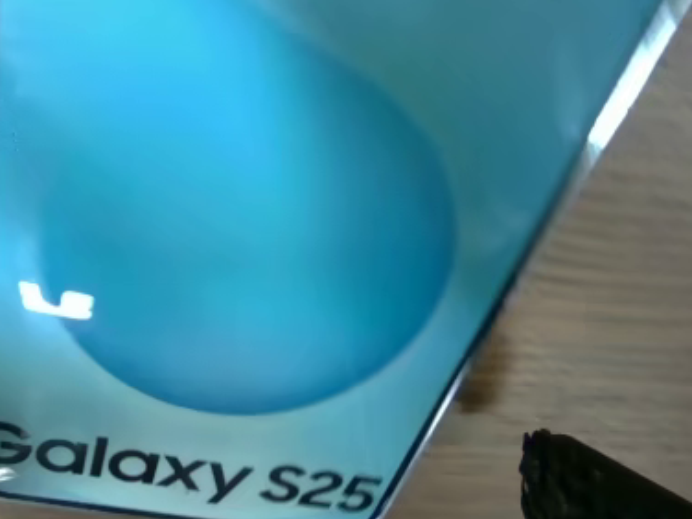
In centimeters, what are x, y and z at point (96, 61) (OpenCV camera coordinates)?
(-2.7, -2.2, 6.1)

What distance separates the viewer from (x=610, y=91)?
79 mm

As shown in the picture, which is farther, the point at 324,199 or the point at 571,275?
the point at 571,275

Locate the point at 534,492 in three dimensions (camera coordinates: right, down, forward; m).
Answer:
(0.031, 0.039, 0.105)

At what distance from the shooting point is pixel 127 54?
6.1 cm

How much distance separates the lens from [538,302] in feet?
0.33

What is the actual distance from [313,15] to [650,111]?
50mm

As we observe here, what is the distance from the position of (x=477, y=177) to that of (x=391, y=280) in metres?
0.02

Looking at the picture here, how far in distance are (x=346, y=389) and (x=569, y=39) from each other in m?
0.05

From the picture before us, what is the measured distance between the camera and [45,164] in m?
0.07

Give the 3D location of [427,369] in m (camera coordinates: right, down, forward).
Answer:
(0.011, 0.016, 0.090)

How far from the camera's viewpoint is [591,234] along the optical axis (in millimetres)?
95

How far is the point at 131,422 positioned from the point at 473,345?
0.05 m

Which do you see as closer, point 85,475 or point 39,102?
point 39,102

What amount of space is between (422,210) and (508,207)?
0.01 m

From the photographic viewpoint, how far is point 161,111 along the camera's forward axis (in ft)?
0.21

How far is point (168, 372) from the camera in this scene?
7.9cm

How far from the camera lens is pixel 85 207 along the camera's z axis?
0.222ft

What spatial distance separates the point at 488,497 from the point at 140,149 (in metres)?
0.10

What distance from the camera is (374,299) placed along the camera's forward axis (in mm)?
82

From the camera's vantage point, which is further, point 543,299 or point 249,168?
point 543,299
